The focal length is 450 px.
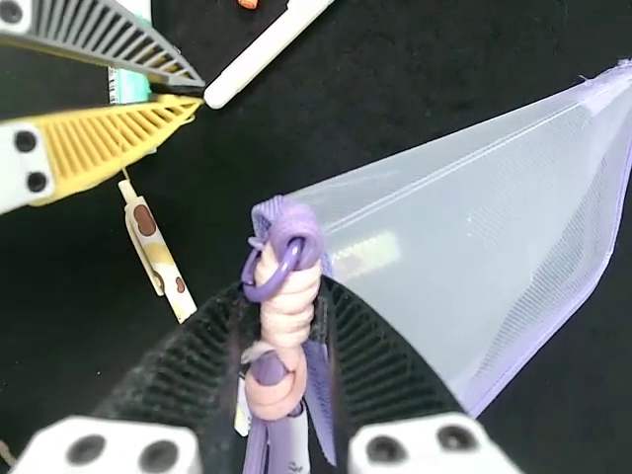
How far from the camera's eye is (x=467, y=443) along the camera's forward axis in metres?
0.076

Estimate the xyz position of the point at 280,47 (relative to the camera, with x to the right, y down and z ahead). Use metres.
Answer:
(-0.015, -0.096, 0.234)

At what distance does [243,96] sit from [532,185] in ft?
0.560

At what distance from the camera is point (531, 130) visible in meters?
0.264

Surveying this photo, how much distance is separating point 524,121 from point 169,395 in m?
0.253

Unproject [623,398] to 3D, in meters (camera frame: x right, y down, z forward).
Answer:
(0.199, 0.106, 0.283)

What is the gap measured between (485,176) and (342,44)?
4.23 inches

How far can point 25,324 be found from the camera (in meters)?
0.225

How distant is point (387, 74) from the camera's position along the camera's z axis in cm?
25.0

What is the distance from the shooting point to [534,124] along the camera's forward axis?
26.4cm

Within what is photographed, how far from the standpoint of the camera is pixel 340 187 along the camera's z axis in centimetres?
24.4

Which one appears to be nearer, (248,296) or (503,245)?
(248,296)

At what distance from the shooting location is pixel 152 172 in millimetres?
230

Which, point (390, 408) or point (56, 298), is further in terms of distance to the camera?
point (56, 298)

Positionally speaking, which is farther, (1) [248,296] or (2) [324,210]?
(2) [324,210]

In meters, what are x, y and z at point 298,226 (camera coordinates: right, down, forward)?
(-0.003, -0.001, 0.107)

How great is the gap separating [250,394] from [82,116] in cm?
9.2

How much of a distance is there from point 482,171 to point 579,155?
0.226 feet

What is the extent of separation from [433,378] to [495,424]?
213 mm

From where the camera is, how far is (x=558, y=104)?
26.7 centimetres

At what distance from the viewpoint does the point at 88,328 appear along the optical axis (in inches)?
9.05
